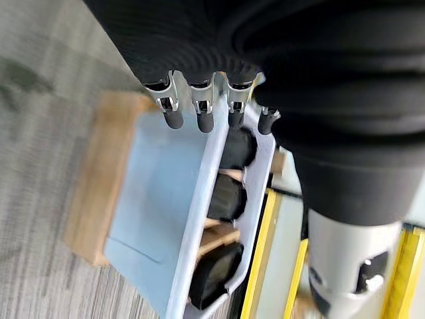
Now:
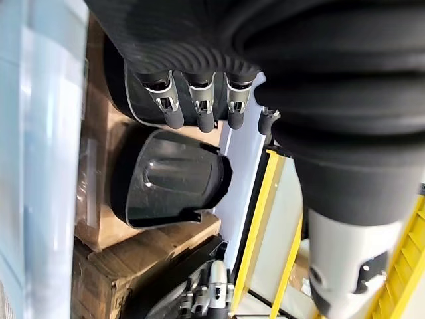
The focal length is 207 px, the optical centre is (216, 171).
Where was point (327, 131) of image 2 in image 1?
on the gripper
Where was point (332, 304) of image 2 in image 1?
on the gripper
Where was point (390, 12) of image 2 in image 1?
on the gripper
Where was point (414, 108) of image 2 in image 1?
on the gripper
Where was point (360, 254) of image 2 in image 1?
on the gripper
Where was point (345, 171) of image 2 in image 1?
on the gripper
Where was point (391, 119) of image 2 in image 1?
on the gripper
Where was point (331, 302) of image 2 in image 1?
on the gripper
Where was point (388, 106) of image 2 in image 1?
on the gripper
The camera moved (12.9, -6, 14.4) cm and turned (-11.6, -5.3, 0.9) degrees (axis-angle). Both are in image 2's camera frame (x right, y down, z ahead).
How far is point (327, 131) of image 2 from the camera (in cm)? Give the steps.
In image 1: it moves with the camera, so can't triangulate
Depth by eye ~ 5.3 cm
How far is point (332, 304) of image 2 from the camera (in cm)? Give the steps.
In image 1: it moves with the camera, so can't triangulate
Depth by eye ~ 6.8 cm
